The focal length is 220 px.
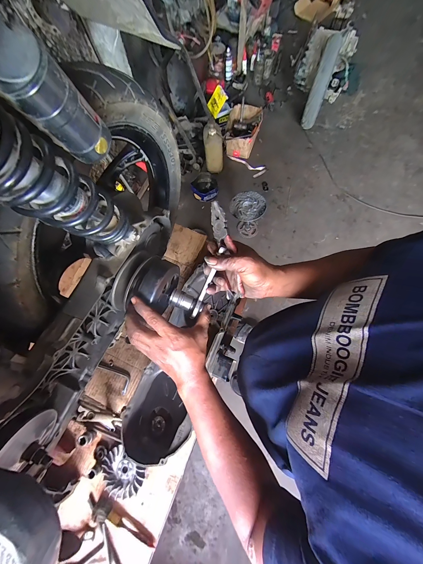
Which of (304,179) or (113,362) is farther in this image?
(304,179)

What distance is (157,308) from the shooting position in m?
0.390

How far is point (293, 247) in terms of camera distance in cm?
145.6

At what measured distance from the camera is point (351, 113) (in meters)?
1.848

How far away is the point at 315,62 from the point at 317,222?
3.747ft

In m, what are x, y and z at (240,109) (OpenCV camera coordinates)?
(0.215, -1.269, 1.609)

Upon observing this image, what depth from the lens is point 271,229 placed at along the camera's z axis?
4.994 feet

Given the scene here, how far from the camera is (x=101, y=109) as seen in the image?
268 mm

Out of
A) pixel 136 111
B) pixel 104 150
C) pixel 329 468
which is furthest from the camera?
pixel 136 111

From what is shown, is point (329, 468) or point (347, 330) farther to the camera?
point (347, 330)

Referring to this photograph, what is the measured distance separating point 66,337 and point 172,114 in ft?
4.813

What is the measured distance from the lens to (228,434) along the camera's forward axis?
1.078ft

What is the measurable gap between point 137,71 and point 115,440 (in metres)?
1.672

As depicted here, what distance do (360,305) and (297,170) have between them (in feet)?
5.616

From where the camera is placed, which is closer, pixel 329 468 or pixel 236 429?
pixel 329 468

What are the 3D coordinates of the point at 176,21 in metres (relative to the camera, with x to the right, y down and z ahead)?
(-0.205, -1.527, 1.284)

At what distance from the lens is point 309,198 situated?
5.183ft

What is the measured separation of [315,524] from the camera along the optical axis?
0.613 ft

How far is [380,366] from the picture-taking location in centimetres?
19.2

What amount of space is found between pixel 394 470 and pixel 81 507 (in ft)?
2.354

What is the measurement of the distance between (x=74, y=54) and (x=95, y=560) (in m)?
1.933

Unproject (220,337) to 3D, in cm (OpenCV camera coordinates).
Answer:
(2.1, 12.8, 50.7)

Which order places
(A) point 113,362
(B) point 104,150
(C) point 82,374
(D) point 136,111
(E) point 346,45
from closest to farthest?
(B) point 104,150, (D) point 136,111, (C) point 82,374, (A) point 113,362, (E) point 346,45
